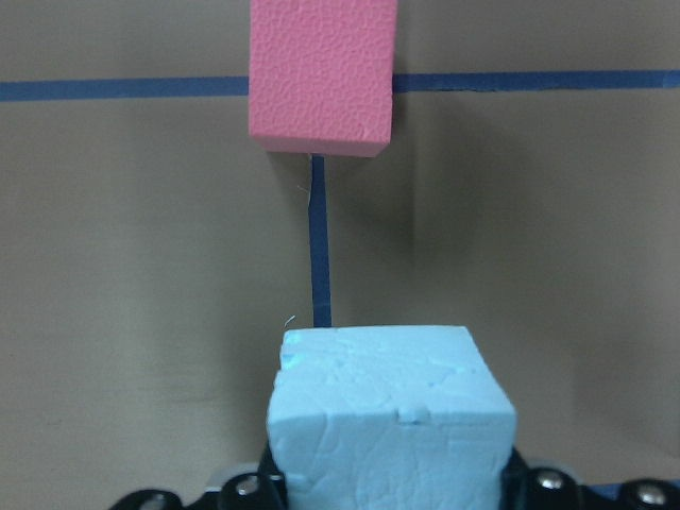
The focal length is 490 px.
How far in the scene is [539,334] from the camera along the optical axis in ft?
0.923

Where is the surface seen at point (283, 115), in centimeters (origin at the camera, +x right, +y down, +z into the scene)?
(-2.4, -5.8, 20.2)

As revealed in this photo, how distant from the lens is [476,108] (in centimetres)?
26.7

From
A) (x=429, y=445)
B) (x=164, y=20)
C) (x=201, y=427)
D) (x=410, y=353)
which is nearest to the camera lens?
(x=429, y=445)

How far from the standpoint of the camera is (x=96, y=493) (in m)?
0.276

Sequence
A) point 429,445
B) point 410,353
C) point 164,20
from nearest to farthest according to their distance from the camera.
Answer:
1. point 429,445
2. point 410,353
3. point 164,20

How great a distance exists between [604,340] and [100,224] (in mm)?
288

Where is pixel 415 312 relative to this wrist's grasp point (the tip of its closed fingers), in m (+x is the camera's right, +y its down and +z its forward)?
(0.029, -0.026, 0.116)

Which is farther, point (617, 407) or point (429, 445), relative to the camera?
point (617, 407)

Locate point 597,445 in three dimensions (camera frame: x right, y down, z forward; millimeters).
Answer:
(151, 112, 290)

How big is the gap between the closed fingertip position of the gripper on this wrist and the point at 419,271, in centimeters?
12.7

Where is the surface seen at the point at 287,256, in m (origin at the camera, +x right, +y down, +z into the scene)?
(-0.030, 0.000, 0.269)

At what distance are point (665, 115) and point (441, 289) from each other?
15.8 centimetres

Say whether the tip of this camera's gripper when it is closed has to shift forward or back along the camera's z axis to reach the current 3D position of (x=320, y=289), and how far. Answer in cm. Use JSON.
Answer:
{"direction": "forward", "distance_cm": 11.1}

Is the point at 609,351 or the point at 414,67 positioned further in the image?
the point at 609,351

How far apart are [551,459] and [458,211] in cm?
15.7

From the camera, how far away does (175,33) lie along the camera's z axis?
254 millimetres

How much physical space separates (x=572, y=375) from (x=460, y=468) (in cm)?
20.0

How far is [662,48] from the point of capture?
0.269 m

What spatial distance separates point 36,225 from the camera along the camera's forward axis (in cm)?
25.9

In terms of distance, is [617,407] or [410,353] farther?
[617,407]

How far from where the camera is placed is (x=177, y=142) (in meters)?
0.259

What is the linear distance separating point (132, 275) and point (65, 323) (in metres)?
0.045

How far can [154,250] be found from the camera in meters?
0.264

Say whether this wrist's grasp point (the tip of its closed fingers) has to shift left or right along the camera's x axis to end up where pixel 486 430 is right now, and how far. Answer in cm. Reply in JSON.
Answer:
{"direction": "right", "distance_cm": 2.1}

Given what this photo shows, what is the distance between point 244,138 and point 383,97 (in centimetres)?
8.9

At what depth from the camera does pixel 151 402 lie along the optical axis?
0.273 metres
